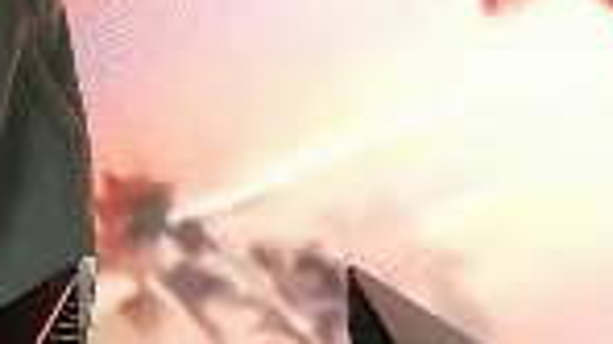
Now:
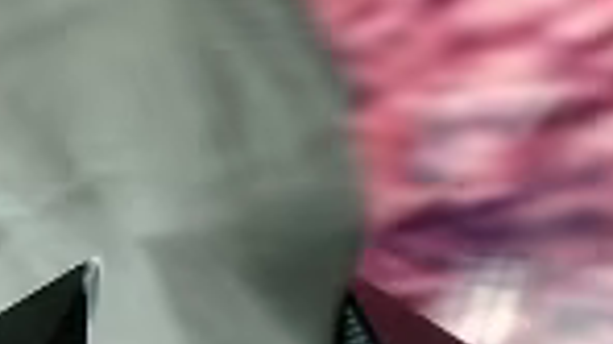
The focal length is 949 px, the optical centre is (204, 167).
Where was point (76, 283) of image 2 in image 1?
on the gripper
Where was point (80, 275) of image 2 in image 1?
on the gripper
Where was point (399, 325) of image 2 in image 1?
on the gripper
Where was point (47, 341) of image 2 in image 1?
on the gripper
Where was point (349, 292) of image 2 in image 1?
on the gripper
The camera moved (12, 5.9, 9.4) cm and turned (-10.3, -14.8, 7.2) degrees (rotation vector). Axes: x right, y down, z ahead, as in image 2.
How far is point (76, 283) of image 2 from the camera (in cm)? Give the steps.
In image 1: it moves with the camera, so can't triangulate
Estimated depth ≈ 15.6 cm
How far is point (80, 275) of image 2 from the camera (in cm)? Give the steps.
In image 1: it moves with the camera, so can't triangulate
Estimated depth ≈ 16.0 cm
